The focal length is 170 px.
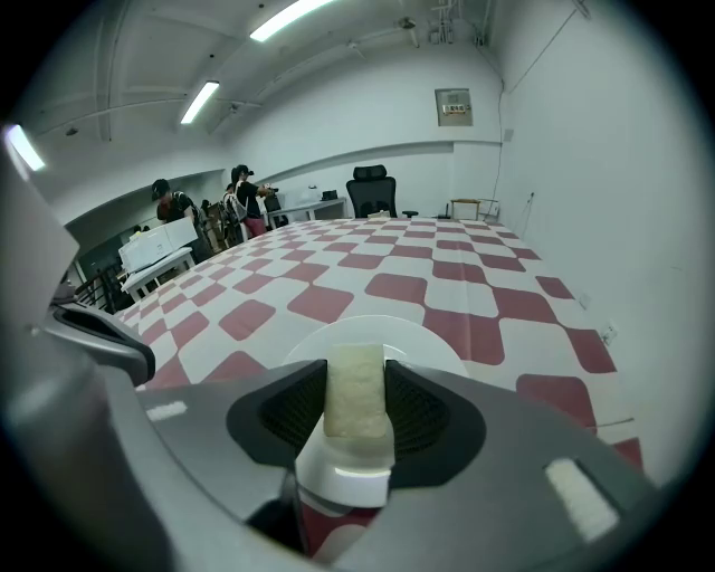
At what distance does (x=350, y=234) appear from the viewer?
52.4cm

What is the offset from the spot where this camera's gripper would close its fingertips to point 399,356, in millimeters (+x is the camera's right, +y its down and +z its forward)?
(43, 13, 30)

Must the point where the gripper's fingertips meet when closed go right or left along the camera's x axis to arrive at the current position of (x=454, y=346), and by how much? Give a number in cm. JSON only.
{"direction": "right", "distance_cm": 9.8}

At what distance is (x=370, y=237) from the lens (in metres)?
0.47

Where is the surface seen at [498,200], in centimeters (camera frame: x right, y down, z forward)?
(189.5, -107.3, 174.9)

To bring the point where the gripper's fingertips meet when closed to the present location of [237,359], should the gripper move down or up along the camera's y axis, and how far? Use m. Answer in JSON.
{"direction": "down", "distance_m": 0.033}

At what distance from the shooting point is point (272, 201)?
8.418 ft

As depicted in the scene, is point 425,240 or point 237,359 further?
point 425,240

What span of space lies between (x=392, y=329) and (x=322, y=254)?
0.28 metres

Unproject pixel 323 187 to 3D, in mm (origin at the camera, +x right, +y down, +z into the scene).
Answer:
(-619, -1707, 2830)

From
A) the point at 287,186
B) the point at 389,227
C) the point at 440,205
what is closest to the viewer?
the point at 389,227

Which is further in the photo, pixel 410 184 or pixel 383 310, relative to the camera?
pixel 410 184

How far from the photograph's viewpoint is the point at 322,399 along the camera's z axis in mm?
88

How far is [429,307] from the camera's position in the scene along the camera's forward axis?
19.2cm

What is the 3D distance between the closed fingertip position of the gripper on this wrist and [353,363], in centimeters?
1.2

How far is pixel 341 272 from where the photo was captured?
0.30 m

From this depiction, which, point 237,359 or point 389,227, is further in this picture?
point 389,227

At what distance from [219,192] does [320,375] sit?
584.6 centimetres

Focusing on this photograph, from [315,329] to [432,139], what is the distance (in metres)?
2.71

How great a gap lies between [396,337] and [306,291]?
0.16 meters

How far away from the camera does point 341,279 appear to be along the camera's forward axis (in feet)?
0.90

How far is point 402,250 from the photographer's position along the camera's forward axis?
0.35 metres

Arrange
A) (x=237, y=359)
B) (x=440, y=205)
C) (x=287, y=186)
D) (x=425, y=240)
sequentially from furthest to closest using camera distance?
(x=287, y=186)
(x=440, y=205)
(x=425, y=240)
(x=237, y=359)

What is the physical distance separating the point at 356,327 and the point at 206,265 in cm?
61.2

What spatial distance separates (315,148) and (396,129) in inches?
53.86

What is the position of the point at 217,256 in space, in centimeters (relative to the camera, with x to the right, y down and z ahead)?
(-54.1, -9.3, 54.1)

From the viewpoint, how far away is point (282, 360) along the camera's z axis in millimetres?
150
